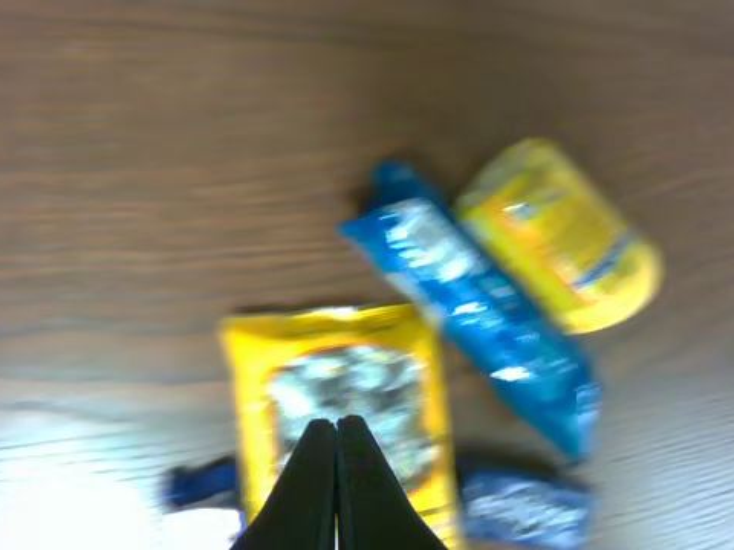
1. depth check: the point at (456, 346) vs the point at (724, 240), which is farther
the point at (724, 240)
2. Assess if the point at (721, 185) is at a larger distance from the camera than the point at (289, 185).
yes
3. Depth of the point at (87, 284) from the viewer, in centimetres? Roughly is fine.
~23 centimeters
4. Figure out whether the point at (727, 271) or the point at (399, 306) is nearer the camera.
the point at (399, 306)
